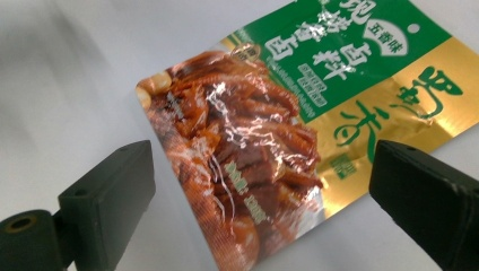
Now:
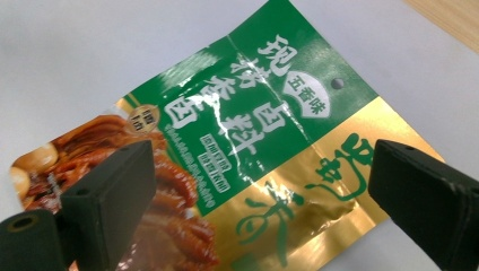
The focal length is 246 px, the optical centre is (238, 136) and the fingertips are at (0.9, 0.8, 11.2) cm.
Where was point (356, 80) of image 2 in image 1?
[431, 25]
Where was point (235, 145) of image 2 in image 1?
[328, 72]
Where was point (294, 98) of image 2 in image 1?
[374, 41]
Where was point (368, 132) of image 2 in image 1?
[443, 65]
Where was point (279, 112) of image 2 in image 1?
[361, 51]
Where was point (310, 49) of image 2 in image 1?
[387, 1]
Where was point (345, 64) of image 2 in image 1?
[420, 13]
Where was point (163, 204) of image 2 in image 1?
[271, 114]
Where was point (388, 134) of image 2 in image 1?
[461, 66]
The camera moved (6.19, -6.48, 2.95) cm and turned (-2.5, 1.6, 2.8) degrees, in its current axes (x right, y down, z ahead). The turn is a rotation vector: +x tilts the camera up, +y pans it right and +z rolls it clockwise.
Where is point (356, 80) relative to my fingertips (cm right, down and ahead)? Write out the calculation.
Match in image 1: (431, 25)
Lens distortion: small
Corrected for the turn = (431, 25) rotated by (2.5, -1.6, -2.8) degrees = (418, 5)
Parallax in y = 5 - 80 = -75 px
Pixels from centre = 5 - 136 = -131 px
Depth = (focal length · move down - pixels from centre · move ahead) / parallax = (246 · (-6.48) - (-131) · 2.95) / (-75) = (-1594.08 - (-386.45)) / (-75) = -1207.63 / (-75) = 16.1 cm
Right of the camera = (x - centre x) · depth / focal length = (356 - 238) · 16.1 / 246 = 7.7 cm
Down from the camera = (y - centre y) · depth / focal length = (80 - 136) · 16.1 / 246 = -3.7 cm
From the fingertips = (right, down, depth) - fingertips = (7.7, -3.7, 16.1) - (0.9, 0.8, 11.2) = (6.8, -4.5, 4.9) cm
Between the fingers? no
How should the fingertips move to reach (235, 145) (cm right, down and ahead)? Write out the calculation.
Match in image 1: (328, 72)
Lens distortion: small
Corrected for the turn = (328, 72) rotated by (2.5, -1.6, -2.8) degrees = (318, 57)
Parallax in y = 57 - 145 = -88 px
Pixels from centre = 57 - 136 = -79 px
Depth = (focal length · move down - pixels from centre · move ahead) / parallax = (246 · (-6.48) - (-79) · 2.95) / (-88) = (-1594.08 - (-233.05)) / (-88) = -1361.03 / (-88) = 15.5 cm
Right of the camera = (x - centre x) · depth / focal length = (235 - 238) · 15.5 / 246 = -0.2 cm
Down from the camera = (y - centre y) · depth / focal length = (145 - 136) · 15.5 / 246 = 0.6 cm
From the fingertips = (right, down, depth) - fingertips = (-0.2, 0.6, 15.5) - (0.9, 0.8, 11.2) = (-1.1, -0.2, 4.3) cm
Between the fingers? no
